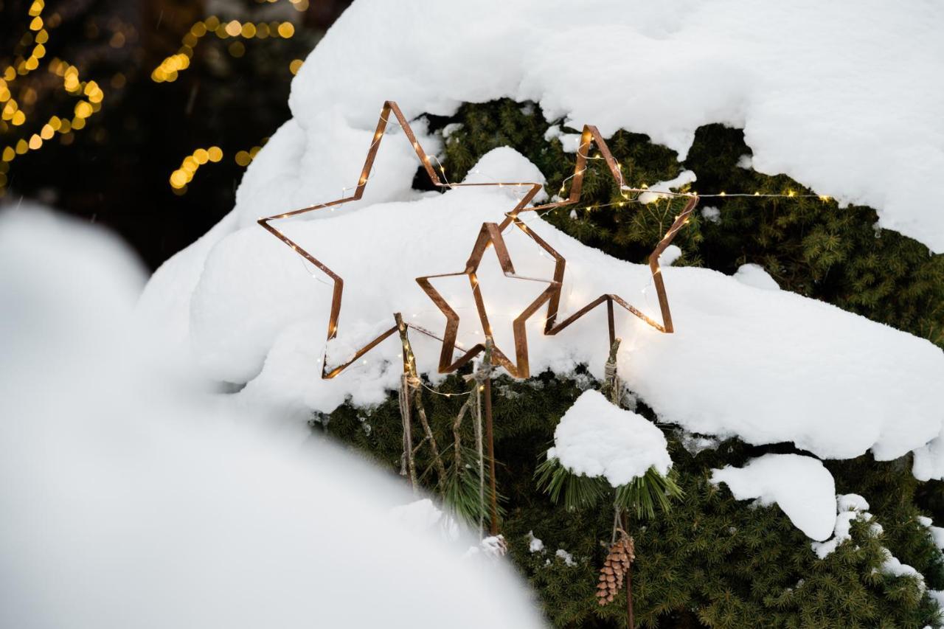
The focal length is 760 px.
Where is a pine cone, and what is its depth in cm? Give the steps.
Location: (614, 568)
Edge pixels: (600, 605), (627, 535)
Apparent span = sqrt((627 - 600)^2 + (605 - 535)^2) = 75 px
True span ≈ 10.0 cm
Depth = focal length * true span / apparent span = 760 * 10.0 / 75 = 101.3 cm
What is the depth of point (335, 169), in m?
1.304
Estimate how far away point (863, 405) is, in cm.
102.0
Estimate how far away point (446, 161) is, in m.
1.283
